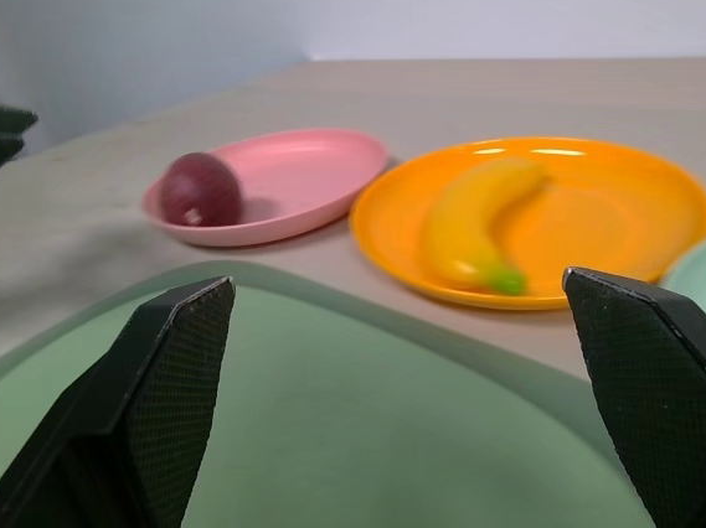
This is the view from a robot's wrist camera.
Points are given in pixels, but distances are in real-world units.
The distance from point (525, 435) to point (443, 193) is 0.153 metres.
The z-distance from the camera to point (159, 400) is 0.066 metres.
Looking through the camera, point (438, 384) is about 0.197 metres away.
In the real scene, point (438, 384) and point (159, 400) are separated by 0.147 metres, point to point.
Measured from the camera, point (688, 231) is 0.238 metres away.
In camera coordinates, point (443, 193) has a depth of 0.286 metres.
